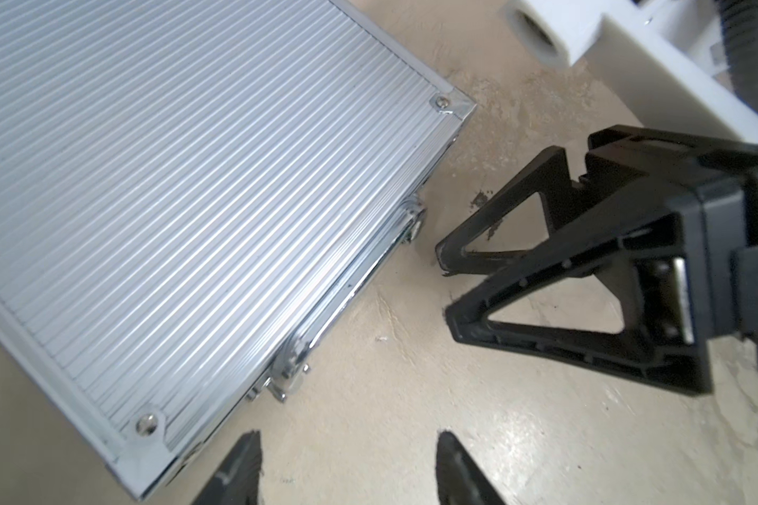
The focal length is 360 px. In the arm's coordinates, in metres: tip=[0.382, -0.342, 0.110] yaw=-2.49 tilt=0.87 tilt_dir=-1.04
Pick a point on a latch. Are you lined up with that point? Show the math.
Latch: pixel (291, 371)
Spot straight below the gripper: (328, 428)
Gap right in the picture ≈ -0.019 m
Gap up in the picture ≈ 0.022 m
Picture right, in the arm's axes = (cos(yaw), sin(yaw)) = (cos(-2.49), sin(-2.49)) = (-0.795, -0.606)
Picture up, in the arm's axes = (-sin(yaw), cos(yaw)) = (0.606, -0.795)
Move = gap right × picture right + gap up × picture up = -0.019 × (-0.795, -0.606) + 0.022 × (0.606, -0.795) = (0.028, -0.006) m
Target = tip + move = (0.382, -0.342) + (0.028, -0.006) = (0.410, -0.348) m
Length of the move = √(0.028² + (-0.006)²) = 0.029 m
Lined up (within 0.02 m)? 0.029 ≥ 0.02, so no
